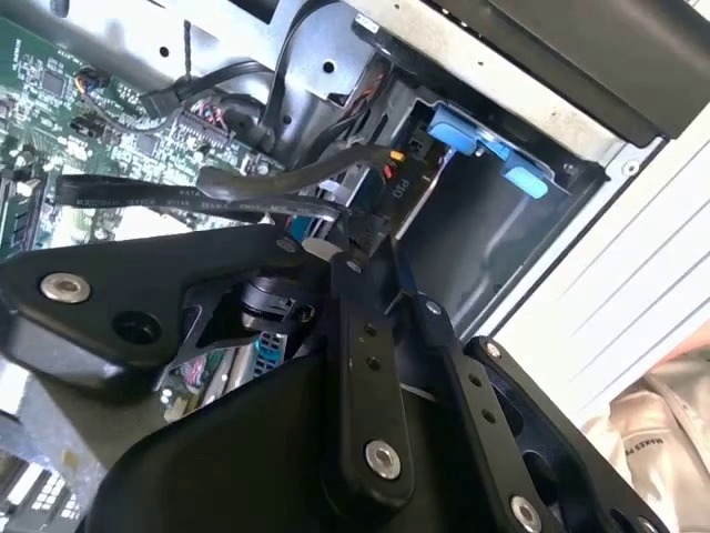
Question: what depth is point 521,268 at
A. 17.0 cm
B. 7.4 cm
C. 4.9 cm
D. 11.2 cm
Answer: A. 17.0 cm

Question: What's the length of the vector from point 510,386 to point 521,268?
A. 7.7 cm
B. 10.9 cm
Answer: A. 7.7 cm

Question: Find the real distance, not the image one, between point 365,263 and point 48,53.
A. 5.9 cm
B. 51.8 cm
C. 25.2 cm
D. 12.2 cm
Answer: C. 25.2 cm

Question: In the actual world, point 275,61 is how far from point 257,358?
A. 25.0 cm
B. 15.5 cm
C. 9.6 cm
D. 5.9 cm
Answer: B. 15.5 cm

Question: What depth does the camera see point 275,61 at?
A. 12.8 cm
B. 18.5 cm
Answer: B. 18.5 cm

